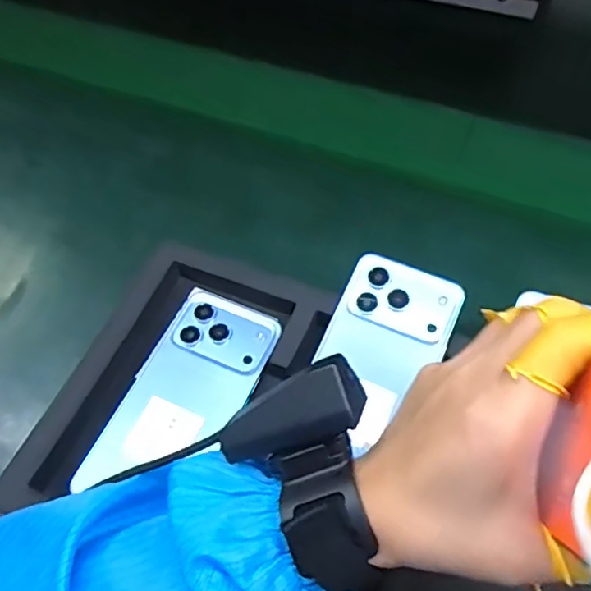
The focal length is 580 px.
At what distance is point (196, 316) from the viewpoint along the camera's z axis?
16.48 inches

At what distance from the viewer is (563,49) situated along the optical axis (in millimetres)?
1152

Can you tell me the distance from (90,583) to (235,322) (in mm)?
201

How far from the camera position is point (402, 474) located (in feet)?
0.782

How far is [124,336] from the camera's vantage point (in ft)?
1.322

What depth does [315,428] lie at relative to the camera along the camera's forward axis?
0.849 ft

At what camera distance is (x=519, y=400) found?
212 millimetres

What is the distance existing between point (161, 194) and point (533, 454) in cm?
38.3

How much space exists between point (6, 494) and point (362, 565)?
23.2cm

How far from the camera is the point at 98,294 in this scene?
1.632 feet

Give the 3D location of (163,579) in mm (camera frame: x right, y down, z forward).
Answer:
(-59, 127, 255)

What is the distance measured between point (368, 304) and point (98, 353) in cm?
18.8

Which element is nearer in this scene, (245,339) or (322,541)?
(322,541)

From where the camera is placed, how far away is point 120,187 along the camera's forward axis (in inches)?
20.26

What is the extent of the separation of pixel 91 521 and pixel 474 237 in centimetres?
36.6

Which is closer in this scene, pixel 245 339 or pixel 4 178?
pixel 245 339

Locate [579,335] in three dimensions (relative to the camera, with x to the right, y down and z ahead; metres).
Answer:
(0.106, 0.015, 0.218)

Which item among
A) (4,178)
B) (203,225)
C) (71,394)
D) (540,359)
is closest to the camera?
(540,359)

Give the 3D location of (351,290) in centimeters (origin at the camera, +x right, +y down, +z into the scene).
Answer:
(3.9, -0.3, 39.8)

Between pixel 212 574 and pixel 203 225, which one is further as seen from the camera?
pixel 203 225

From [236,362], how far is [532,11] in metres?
0.507

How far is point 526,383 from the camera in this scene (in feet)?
0.701

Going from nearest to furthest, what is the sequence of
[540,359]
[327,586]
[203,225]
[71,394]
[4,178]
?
1. [540,359]
2. [327,586]
3. [71,394]
4. [203,225]
5. [4,178]
